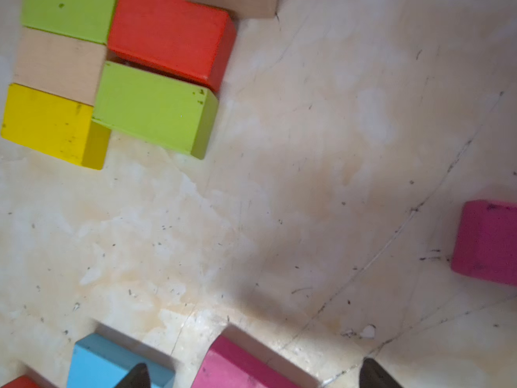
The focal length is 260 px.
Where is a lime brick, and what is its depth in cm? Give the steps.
Location: (152, 106)
Endpoints: (97, 93), (212, 125)
Span in pixels = √((212 - 97)² + (125 - 93)²) = 119 px
Actual span ≈ 6.3 cm
Depth = focal length · actual span / span in pixels = 260 · 6.3 / 119 = 13.8 cm
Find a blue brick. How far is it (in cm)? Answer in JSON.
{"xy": [102, 363], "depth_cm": 14.4}
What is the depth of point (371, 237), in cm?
12.3
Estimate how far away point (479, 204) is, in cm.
10.3
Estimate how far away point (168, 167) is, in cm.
14.6
